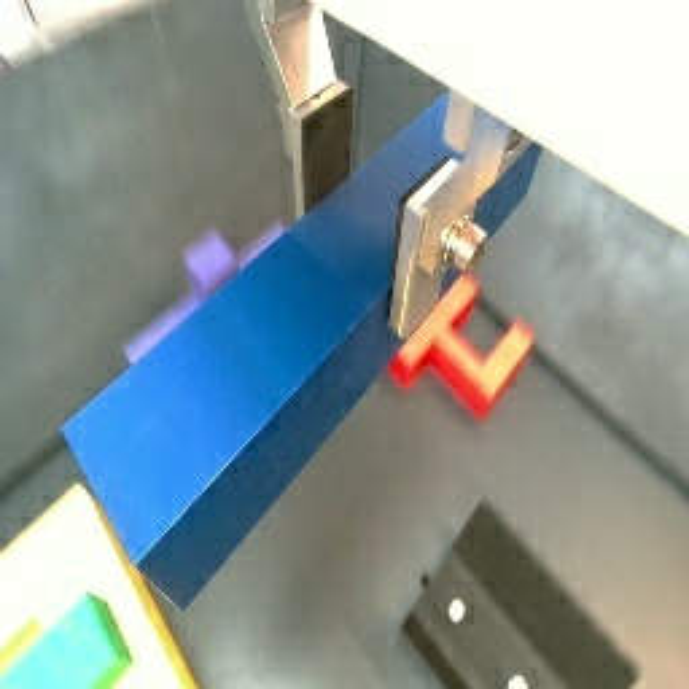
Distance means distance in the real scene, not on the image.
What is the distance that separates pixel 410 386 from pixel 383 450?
0.057 m

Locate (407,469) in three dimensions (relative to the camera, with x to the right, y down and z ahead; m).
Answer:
(0.061, 0.078, 0.358)

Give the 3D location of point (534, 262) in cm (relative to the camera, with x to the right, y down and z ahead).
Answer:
(19.3, -6.2, 41.0)

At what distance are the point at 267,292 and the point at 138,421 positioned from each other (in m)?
0.049

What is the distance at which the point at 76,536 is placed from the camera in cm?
27.2

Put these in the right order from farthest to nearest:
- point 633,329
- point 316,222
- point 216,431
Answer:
point 633,329, point 316,222, point 216,431

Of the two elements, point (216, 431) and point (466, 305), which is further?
point (466, 305)

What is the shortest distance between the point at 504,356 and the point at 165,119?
0.346 metres

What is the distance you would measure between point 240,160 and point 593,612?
0.426m

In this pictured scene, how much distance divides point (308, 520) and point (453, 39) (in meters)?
0.305

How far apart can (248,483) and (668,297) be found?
1.244ft

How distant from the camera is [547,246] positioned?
0.401m

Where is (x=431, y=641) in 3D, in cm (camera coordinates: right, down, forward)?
(5.9, 13.7, 26.0)

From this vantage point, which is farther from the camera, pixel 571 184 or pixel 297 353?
pixel 571 184

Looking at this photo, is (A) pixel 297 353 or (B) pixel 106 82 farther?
(B) pixel 106 82

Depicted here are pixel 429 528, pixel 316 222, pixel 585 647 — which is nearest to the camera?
pixel 316 222

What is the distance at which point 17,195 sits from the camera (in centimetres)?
32.7

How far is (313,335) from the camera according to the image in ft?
0.434

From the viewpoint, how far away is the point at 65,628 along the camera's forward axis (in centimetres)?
22.6

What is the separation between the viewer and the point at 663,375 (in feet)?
1.157

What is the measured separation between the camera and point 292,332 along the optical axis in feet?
0.435

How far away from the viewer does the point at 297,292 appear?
0.461ft

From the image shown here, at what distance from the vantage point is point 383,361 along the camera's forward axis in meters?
0.170
